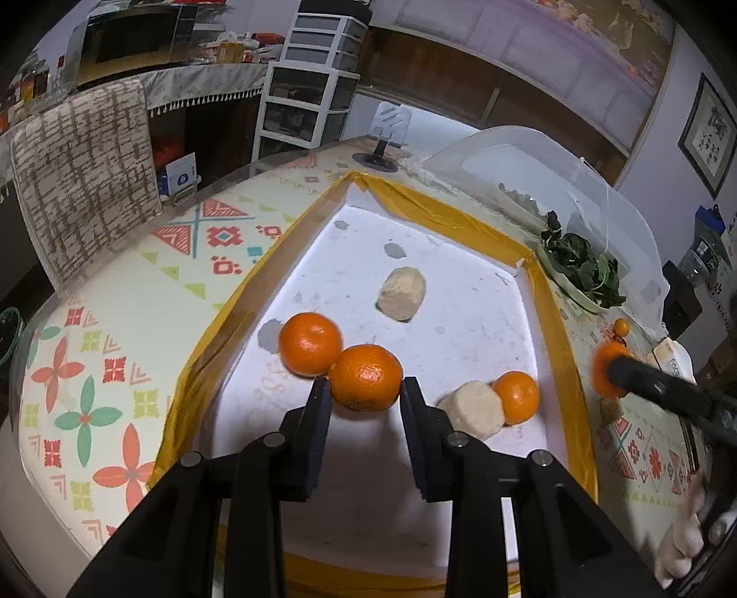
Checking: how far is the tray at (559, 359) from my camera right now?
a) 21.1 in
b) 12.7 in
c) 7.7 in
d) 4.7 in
c

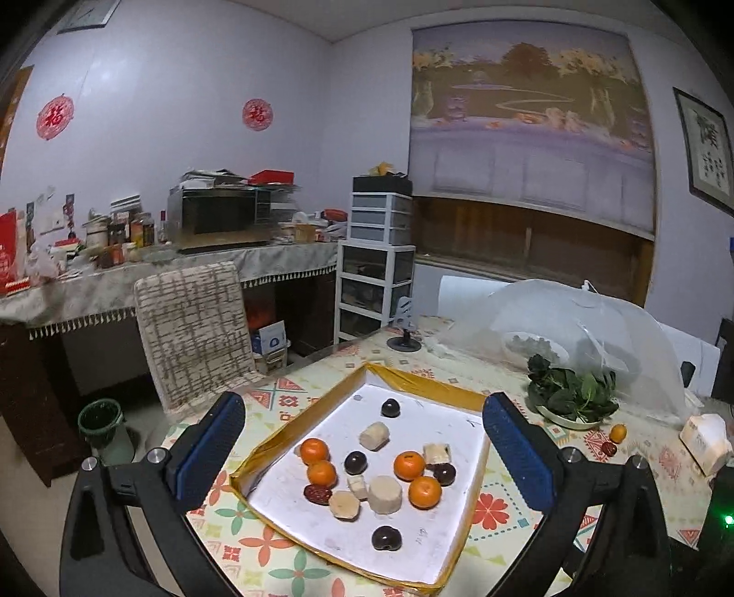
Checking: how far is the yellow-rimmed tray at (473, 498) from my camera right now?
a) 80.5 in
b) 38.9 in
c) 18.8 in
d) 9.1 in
d

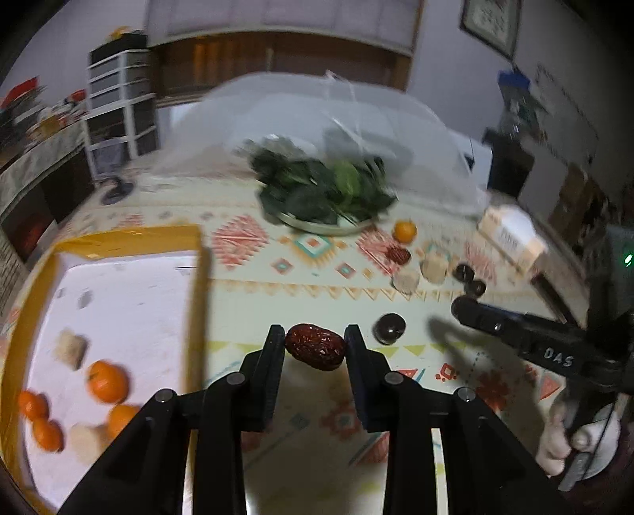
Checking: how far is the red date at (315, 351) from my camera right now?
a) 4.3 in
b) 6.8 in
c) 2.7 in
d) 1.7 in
a

